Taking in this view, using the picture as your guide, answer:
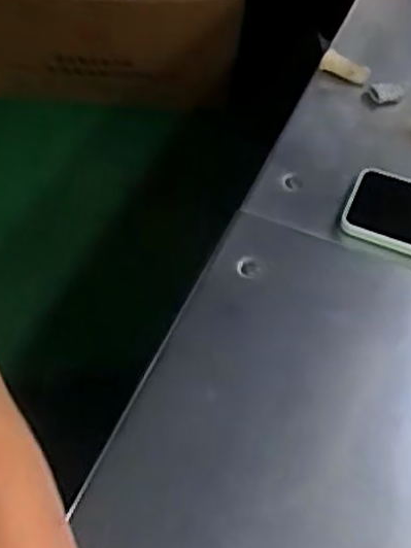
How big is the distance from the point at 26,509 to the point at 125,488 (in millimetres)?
200

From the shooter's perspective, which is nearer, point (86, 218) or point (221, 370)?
point (221, 370)

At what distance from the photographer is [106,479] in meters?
0.474

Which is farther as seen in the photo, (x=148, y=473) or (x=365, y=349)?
(x=365, y=349)

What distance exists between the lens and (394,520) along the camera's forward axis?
47.7cm

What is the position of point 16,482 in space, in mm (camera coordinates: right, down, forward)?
(-68, 74, 282)

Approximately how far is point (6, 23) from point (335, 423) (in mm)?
1316

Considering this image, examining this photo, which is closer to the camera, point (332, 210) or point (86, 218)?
point (332, 210)

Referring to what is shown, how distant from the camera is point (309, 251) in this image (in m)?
0.600

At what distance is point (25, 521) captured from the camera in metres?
0.276

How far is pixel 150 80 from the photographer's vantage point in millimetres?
1638

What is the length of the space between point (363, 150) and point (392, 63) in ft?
0.686

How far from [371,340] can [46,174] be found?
3.429 ft

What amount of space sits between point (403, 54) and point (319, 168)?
0.261 m

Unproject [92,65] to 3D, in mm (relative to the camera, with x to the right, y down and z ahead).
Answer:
(-250, -460, 1633)

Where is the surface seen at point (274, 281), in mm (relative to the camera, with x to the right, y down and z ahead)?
(52, 5, 585)

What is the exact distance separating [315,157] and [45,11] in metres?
1.045

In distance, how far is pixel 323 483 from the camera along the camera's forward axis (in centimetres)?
48.9

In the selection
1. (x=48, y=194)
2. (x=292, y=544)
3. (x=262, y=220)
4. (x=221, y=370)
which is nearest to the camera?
(x=292, y=544)

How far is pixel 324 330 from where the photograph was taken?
0.556 m

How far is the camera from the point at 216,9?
1470 millimetres

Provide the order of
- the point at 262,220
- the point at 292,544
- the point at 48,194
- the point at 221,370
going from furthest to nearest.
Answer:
1. the point at 48,194
2. the point at 262,220
3. the point at 221,370
4. the point at 292,544

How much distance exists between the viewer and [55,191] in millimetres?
1465
